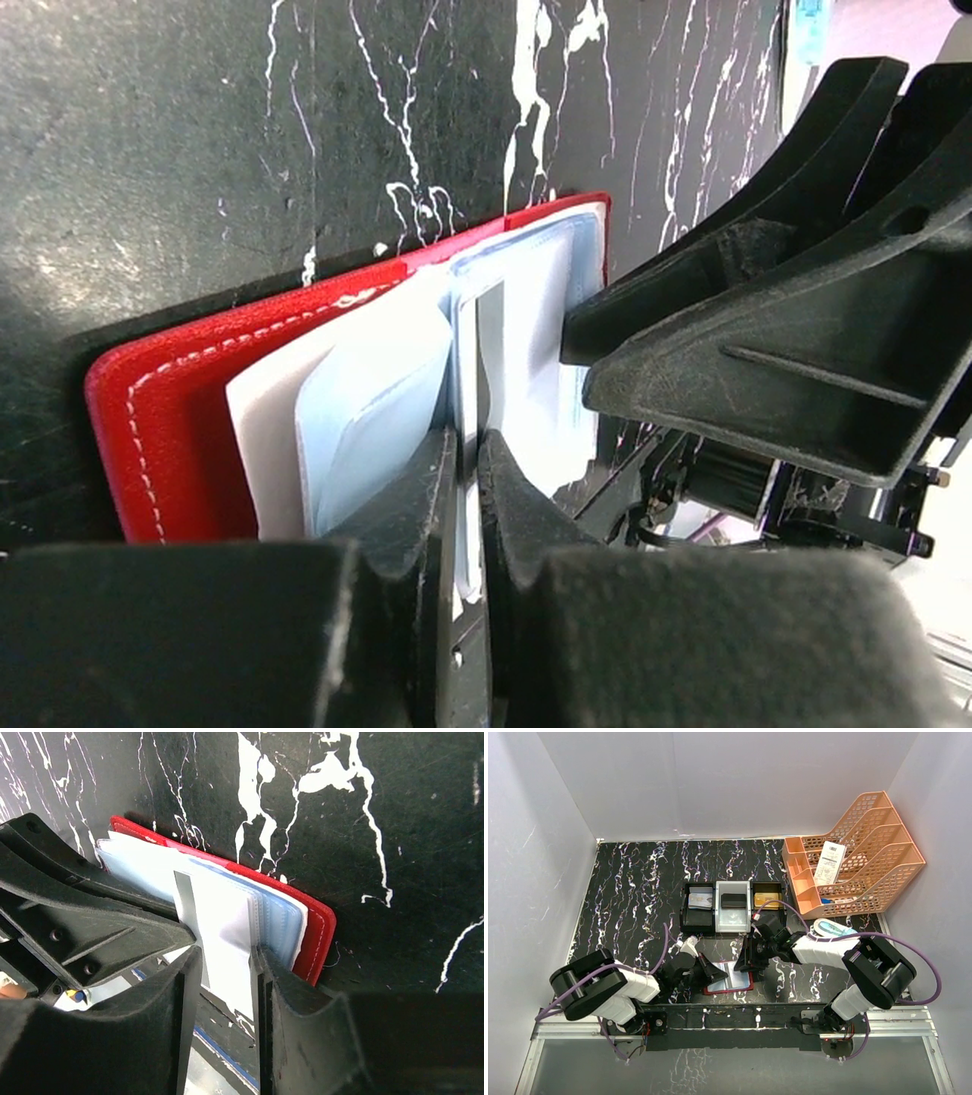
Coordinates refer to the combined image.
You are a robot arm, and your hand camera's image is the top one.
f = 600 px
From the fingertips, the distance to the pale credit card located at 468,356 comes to 25mm.
